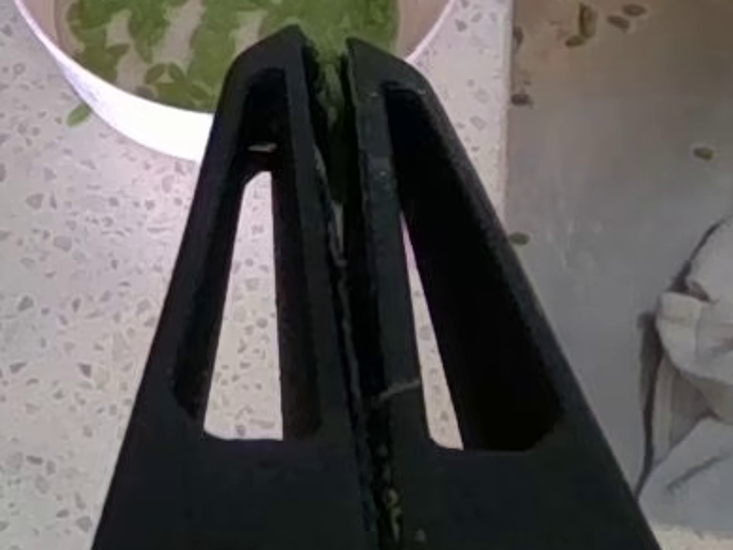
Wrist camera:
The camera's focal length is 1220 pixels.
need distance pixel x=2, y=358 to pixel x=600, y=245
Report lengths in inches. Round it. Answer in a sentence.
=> It's about 14in.
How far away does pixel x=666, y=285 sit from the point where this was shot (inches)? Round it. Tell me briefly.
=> Depth: 23in.
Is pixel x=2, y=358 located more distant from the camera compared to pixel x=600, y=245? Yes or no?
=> No
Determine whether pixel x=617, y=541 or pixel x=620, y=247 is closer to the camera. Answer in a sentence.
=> Pixel x=617, y=541 is nearer the lens.
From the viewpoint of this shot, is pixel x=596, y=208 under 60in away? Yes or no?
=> Yes
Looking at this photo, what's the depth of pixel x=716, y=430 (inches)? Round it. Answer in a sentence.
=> Its depth is about 22in.
